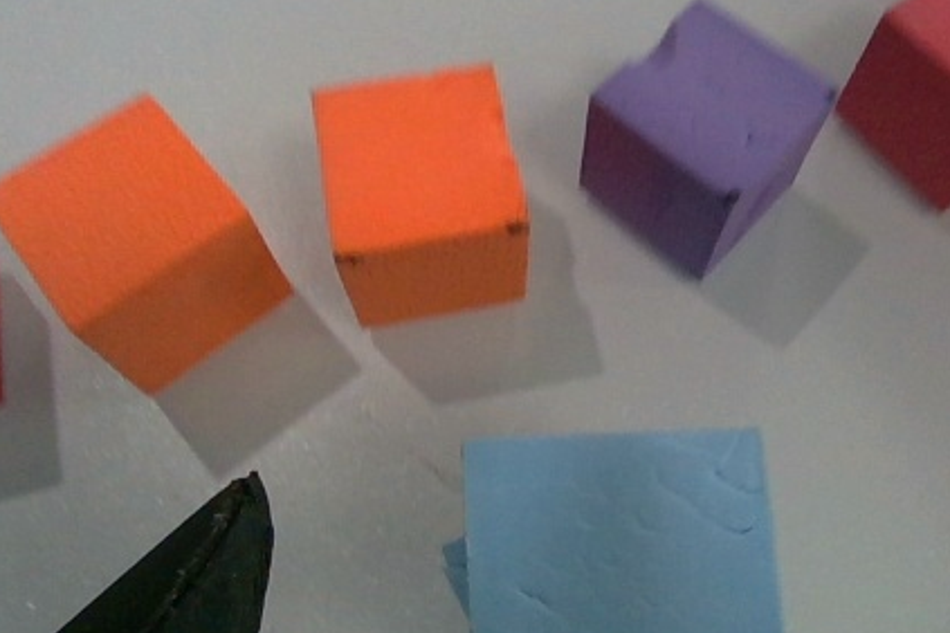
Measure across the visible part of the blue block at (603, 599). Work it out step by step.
True size ~ 5.7 cm
Opposite edges: (470, 605), (778, 593)
Apparent size = sqrt((778 - 470)**2 + (605 - 593)**2) = 308 px
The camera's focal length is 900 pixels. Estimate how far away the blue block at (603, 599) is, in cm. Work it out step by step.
Distance = focal length * true size / apparent size = 900 * 5.7 / 308 = 16.7 cm
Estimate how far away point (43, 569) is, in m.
0.279
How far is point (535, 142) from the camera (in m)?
0.348
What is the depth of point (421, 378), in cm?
30.8
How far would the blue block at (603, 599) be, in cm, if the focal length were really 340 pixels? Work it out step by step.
Distance = focal length * true size / apparent size = 340 * 5.7 / 308 = 6.3 cm
